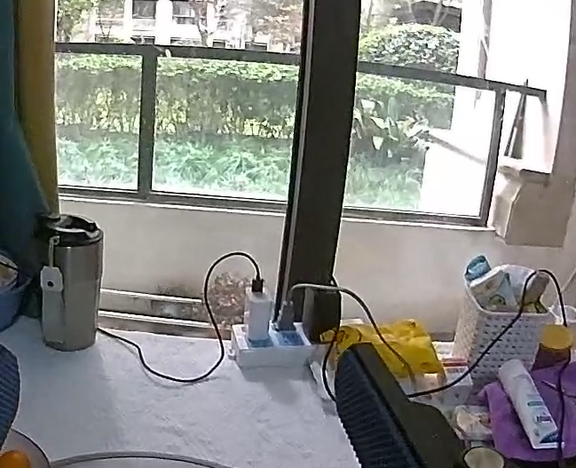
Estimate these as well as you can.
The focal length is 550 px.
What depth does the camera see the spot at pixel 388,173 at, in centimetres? approximately 225.4 cm
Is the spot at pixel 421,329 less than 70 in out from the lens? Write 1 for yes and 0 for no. 1
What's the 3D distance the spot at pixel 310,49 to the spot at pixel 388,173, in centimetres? approximately 160.5 cm
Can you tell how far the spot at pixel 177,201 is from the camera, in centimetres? approximately 214.0 cm
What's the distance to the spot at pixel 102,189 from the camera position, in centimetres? approximately 209.0 cm
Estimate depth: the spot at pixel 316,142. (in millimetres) approximately 734 mm
